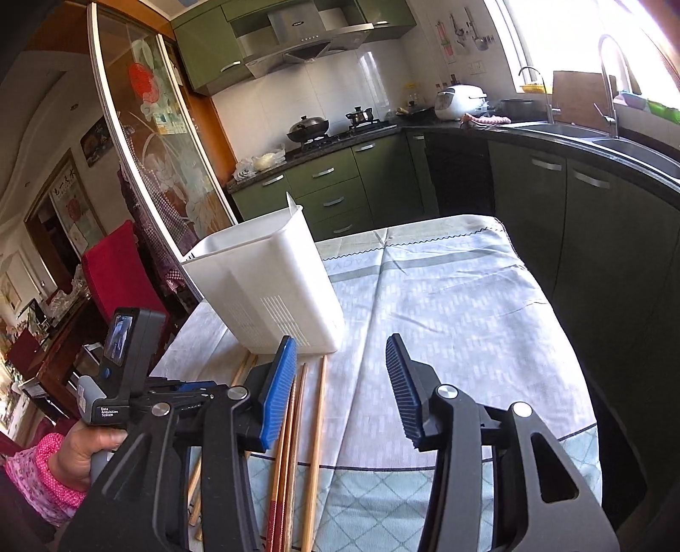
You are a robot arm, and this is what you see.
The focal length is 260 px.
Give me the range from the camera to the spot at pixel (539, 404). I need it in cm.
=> 15.4
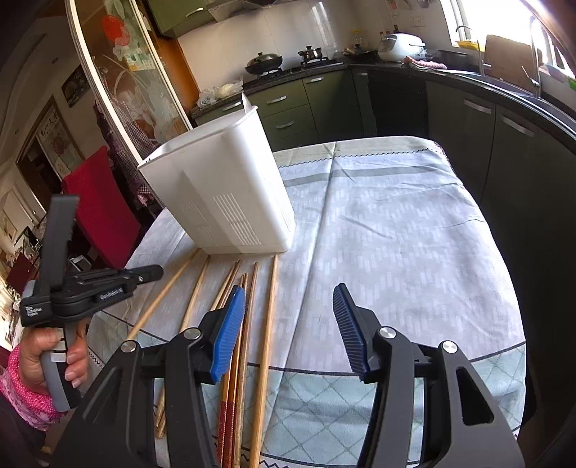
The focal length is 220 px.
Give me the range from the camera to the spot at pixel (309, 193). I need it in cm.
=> 32.6
